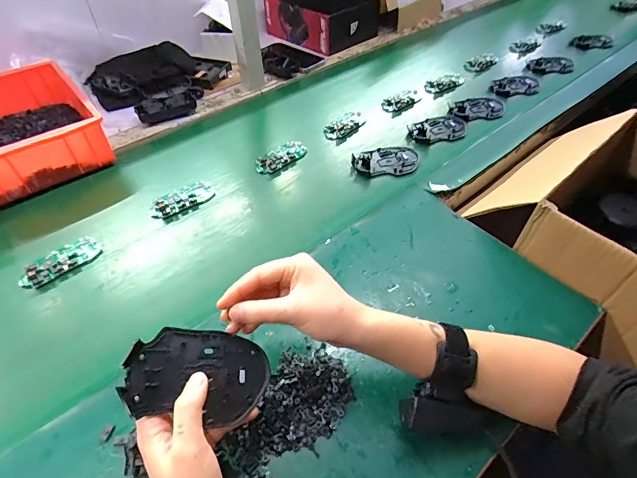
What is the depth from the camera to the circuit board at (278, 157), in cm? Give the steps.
Edge pixels: (256, 171), (304, 145)
Real size across the view ≈ 9.4 cm
Size in the image = √((304 - 256)² + (171 - 145)²) = 55 px
Focal length ≈ 390 px
Depth = focal length · real size / size in the image = 390 · 9.4 / 55 = 66.7 cm
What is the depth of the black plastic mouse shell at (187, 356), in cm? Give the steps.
Edge pixels: (122, 365), (267, 384)
Real size across the view ≈ 12.1 cm
Size in the image = √((267 - 122)² + (384 - 365)²) = 146 px
Depth = focal length · real size / size in the image = 390 · 12.1 / 146 = 32.3 cm
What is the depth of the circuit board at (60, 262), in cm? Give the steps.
Edge pixels: (18, 284), (97, 243)
Real size across the view ≈ 11.9 cm
Size in the image = √((97 - 18)² + (284 - 243)²) = 89 px
Depth = focal length · real size / size in the image = 390 · 11.9 / 89 = 52.1 cm
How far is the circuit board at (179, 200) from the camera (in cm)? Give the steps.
Edge pixels: (151, 217), (214, 190)
Real size across the view ≈ 10.5 cm
Size in the image = √((214 - 151)² + (217 - 190)²) = 69 px
Depth = focal length · real size / size in the image = 390 · 10.5 / 69 = 59.3 cm
